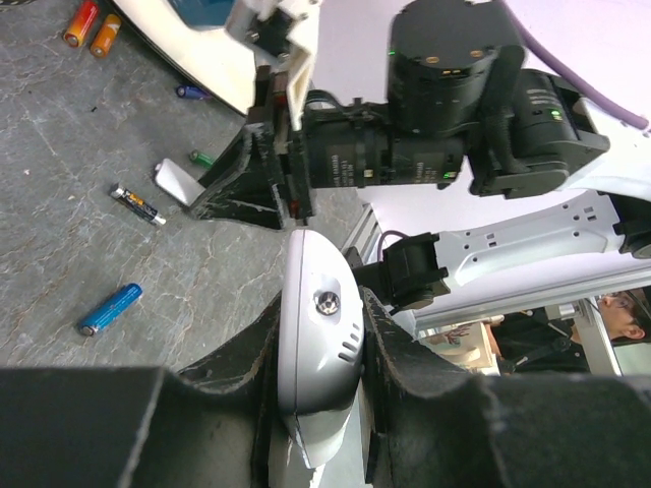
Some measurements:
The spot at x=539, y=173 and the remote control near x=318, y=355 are 23.0 cm apart.
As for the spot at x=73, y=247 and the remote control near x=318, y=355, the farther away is the spot at x=73, y=247.
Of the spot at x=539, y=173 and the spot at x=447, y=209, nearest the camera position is the spot at x=539, y=173.
